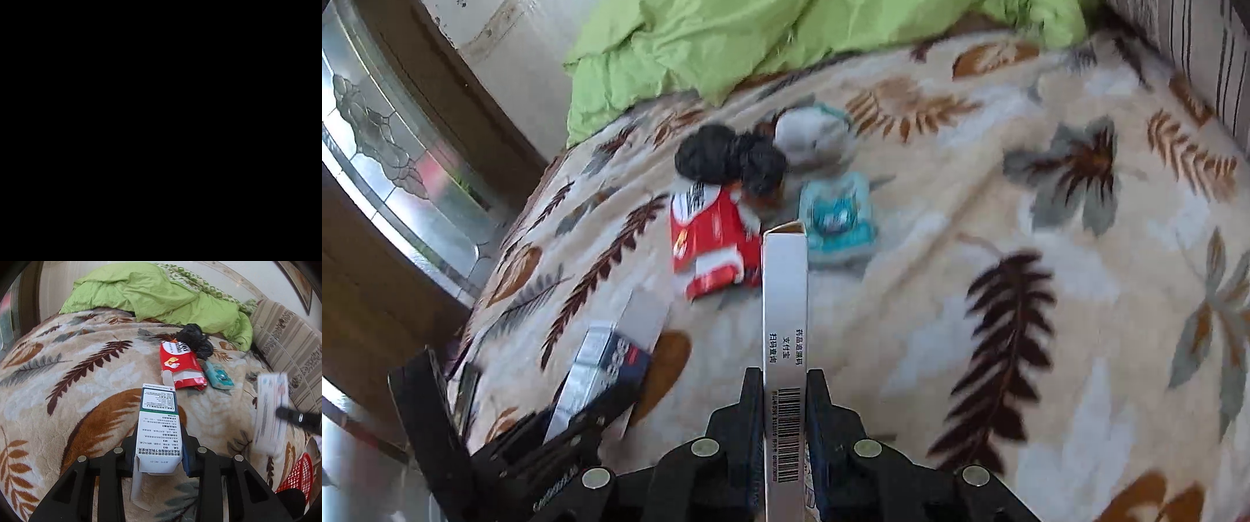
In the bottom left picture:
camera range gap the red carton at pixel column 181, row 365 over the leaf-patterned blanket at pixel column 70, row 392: 54 mm
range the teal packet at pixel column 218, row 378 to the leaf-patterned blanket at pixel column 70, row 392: 260 mm
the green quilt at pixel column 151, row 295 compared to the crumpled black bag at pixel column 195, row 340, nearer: the crumpled black bag
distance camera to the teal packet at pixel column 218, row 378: 228 mm
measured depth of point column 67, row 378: 157 mm
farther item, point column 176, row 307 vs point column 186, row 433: point column 176, row 307
